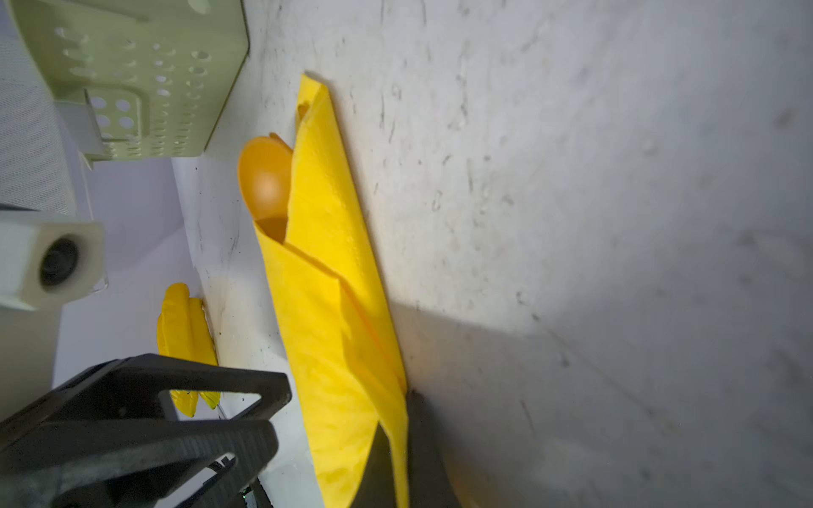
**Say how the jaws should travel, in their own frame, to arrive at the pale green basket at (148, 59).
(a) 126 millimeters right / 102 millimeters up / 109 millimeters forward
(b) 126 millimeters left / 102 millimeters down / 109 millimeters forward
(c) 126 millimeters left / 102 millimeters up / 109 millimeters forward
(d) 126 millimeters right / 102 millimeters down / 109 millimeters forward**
(c)

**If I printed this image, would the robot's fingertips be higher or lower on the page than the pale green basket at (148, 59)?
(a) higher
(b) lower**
(b)

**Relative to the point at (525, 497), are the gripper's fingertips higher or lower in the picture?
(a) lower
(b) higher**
(b)

